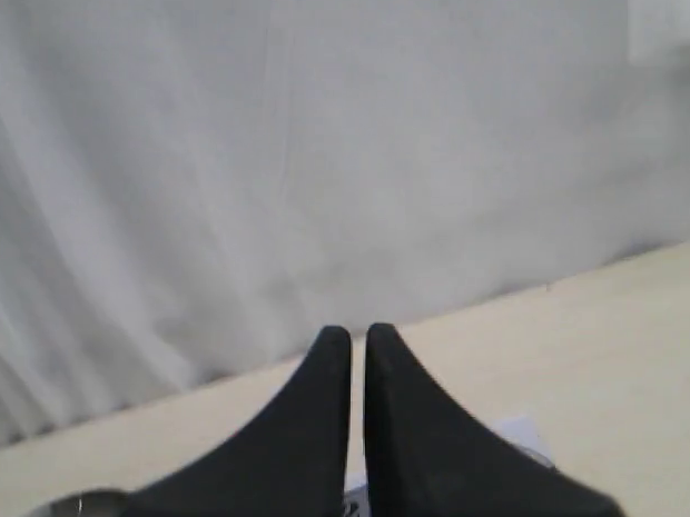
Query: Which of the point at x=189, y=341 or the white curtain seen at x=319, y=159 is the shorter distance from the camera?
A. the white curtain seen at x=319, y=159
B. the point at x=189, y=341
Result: A.
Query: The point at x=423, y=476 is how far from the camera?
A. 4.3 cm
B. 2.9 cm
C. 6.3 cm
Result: C.
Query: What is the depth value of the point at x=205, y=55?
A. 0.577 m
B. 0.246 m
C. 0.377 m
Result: A.
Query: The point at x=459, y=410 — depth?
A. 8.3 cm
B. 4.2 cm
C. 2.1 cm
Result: A.
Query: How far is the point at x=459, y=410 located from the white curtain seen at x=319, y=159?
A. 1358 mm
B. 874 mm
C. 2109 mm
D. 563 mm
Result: D.
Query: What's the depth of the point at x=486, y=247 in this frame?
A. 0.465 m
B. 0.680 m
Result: B.
